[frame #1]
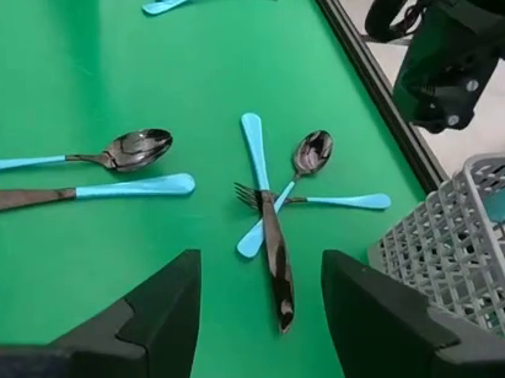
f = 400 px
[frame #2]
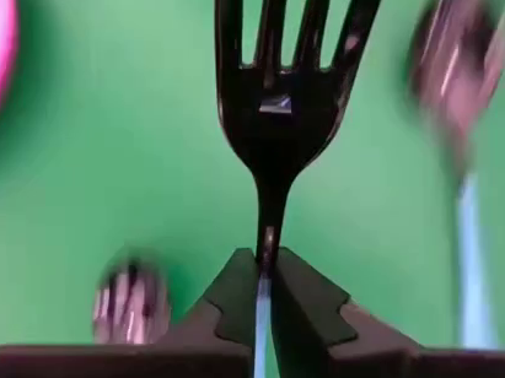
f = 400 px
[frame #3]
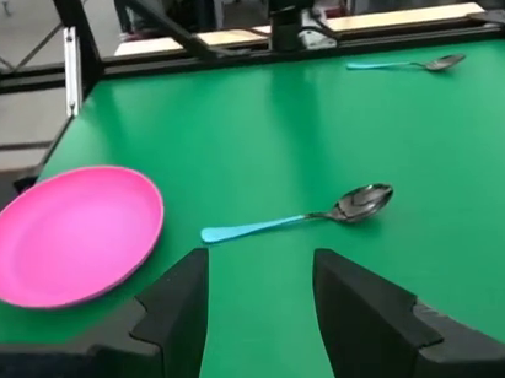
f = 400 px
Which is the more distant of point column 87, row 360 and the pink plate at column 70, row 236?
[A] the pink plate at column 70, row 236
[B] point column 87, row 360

A

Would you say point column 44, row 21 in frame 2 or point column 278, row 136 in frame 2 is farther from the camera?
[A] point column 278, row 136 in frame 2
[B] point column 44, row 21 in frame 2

B

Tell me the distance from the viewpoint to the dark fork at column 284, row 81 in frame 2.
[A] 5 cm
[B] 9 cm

B

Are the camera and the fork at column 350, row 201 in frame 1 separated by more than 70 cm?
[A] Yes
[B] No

B

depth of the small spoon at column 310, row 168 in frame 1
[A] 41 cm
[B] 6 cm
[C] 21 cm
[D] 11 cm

A

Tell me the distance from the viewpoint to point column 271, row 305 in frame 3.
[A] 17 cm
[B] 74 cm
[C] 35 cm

C

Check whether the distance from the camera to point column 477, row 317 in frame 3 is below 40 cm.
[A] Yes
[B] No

A

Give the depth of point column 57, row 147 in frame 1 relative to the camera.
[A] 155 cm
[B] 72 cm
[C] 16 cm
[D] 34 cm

D

